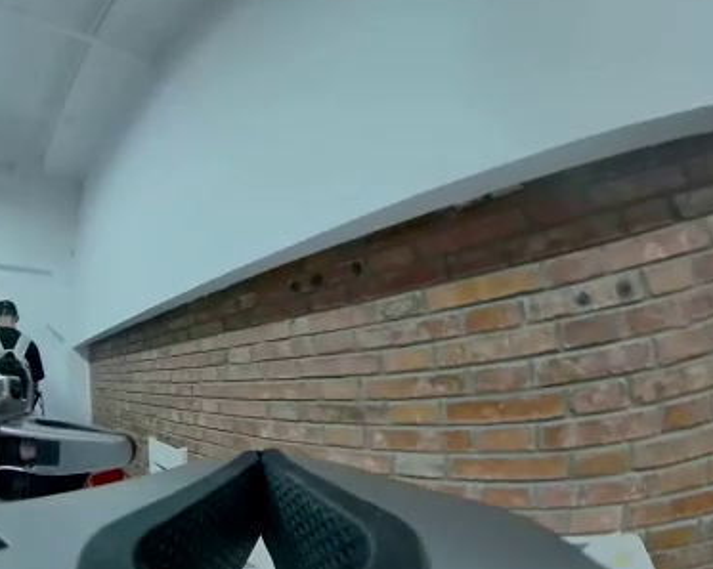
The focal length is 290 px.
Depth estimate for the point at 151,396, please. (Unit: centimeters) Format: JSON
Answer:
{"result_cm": 109.8}
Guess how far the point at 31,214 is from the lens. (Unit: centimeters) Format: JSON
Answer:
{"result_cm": 158.3}
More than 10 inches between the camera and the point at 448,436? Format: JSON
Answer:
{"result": true}
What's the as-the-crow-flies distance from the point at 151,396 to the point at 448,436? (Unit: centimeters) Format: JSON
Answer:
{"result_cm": 131.4}
